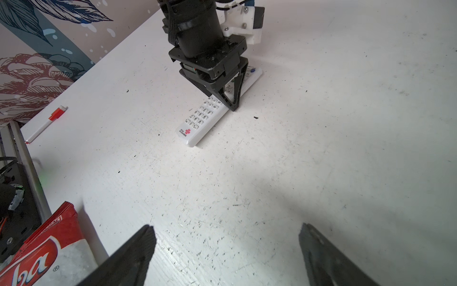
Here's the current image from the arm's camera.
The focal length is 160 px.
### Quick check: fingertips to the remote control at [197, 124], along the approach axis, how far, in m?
0.18

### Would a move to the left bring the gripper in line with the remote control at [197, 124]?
yes

